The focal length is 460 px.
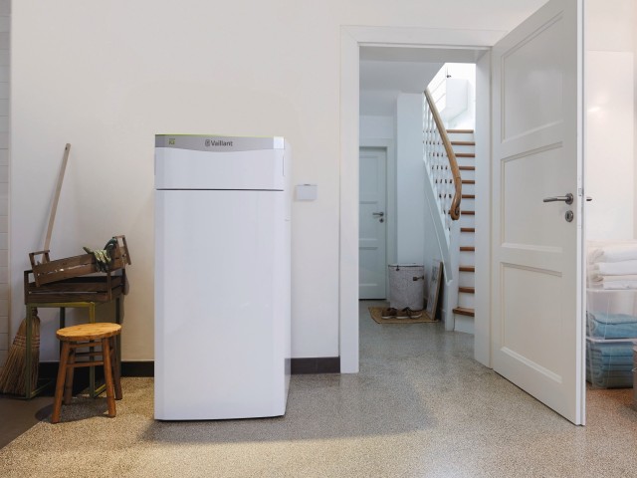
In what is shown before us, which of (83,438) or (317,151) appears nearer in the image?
(83,438)

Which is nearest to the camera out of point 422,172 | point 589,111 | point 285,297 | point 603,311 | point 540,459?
point 540,459

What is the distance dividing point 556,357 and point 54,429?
7.43 ft

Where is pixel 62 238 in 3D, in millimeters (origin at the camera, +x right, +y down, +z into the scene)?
(-1488, -3, 2660)

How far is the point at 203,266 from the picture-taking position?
1974mm

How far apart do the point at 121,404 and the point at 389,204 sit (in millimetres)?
4063

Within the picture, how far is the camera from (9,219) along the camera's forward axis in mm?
2635

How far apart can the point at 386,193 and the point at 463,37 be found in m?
3.05

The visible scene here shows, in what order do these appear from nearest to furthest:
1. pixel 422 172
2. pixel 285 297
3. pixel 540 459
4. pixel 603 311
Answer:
pixel 540 459 → pixel 285 297 → pixel 603 311 → pixel 422 172

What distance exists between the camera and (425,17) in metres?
2.77

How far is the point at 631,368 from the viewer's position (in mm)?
2465

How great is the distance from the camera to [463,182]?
4.63 metres

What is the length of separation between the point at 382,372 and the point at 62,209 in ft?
6.93

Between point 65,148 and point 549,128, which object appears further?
point 65,148

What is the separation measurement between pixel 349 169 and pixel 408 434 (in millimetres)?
1502

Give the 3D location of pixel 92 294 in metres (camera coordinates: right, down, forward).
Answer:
(-1.15, 0.28, 2.32)

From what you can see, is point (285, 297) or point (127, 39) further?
point (127, 39)

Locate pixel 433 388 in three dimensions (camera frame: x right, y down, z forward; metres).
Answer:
(0.62, 0.81, 2.48)

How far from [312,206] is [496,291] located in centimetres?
121

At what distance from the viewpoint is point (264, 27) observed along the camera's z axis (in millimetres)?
2699

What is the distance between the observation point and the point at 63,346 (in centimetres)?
203

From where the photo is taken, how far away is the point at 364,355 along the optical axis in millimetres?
3139

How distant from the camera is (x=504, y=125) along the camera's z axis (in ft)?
8.74
